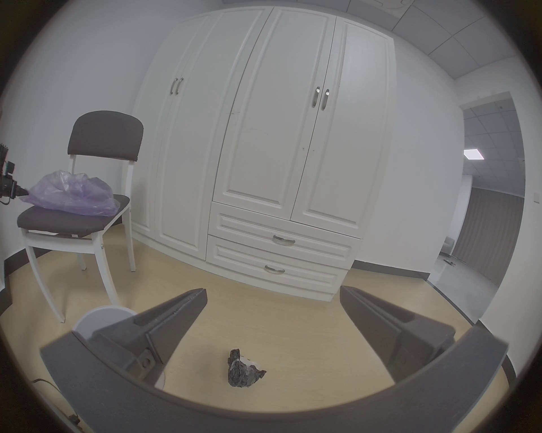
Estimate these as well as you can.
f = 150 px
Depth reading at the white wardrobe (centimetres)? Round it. around 64 centimeters
